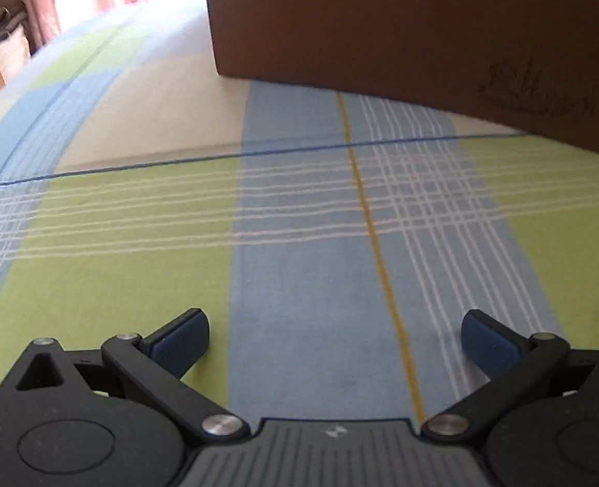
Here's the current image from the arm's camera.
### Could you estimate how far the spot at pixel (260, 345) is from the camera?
15.6 cm

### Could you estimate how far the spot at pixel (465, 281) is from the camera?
16.8 cm

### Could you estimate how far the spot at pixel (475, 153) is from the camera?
22.9 cm

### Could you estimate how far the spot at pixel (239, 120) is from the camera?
26.3 cm

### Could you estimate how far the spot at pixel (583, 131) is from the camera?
21.6 cm

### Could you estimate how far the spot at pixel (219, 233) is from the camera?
19.8 cm

